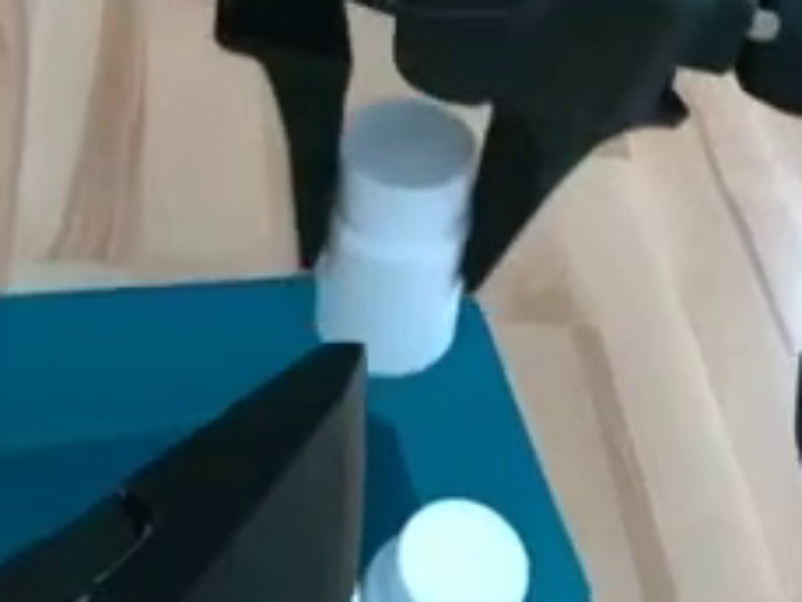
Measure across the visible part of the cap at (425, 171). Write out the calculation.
Actual size ≈ 3.3 cm
Opposite edges: (339, 164), (475, 176)
Apparent size = √((475 − 339)² + (176 − 164)²) = 137 px
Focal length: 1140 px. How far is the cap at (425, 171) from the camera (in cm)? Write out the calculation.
Distance from the camera = focal length × actual size / apparent size = 1140 × 3.3 / 137 = 27.5 cm
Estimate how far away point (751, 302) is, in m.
0.502
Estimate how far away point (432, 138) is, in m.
0.284
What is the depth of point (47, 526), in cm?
33.2
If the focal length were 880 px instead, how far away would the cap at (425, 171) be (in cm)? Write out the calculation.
Distance from the camera = focal length × actual size / apparent size = 880 × 3.3 / 137 = 21.2 cm
